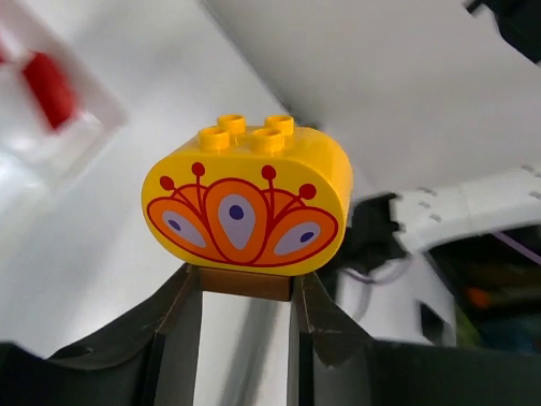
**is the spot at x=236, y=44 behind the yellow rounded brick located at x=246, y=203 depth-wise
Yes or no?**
Yes

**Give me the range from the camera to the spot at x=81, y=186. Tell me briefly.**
It's roughly 36.9 centimetres from the lens.

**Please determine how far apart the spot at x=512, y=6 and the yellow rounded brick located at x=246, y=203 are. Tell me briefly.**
About 25.3 centimetres.

